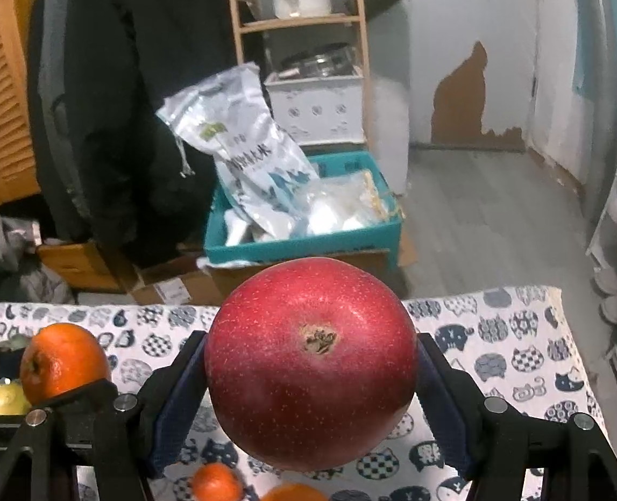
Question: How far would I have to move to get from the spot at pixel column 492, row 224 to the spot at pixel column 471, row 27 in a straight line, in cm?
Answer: approximately 94.0 cm

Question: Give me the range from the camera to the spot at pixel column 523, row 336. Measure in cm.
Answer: approximately 32.9 cm

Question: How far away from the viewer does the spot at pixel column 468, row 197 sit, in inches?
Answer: approximately 48.1 in

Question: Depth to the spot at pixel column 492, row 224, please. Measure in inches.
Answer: approximately 42.4 in

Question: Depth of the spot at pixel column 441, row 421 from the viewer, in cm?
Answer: approximately 7.8 cm

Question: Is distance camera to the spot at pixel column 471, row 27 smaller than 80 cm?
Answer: nope

